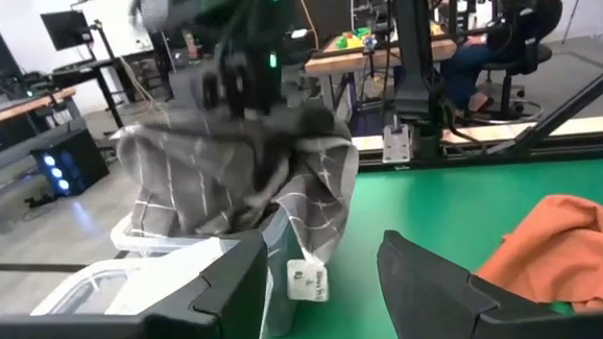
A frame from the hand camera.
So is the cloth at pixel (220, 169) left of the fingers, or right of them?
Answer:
left
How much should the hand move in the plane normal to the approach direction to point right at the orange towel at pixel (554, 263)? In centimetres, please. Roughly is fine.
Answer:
right: 27cm, down: 14cm
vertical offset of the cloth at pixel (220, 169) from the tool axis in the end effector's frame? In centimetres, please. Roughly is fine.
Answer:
down: 3cm
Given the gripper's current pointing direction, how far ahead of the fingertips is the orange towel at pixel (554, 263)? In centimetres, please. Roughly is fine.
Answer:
21cm
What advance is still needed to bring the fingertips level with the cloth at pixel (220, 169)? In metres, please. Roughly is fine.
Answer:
0.20m
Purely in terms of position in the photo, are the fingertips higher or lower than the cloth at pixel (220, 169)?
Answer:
lower
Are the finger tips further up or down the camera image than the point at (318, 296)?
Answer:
up
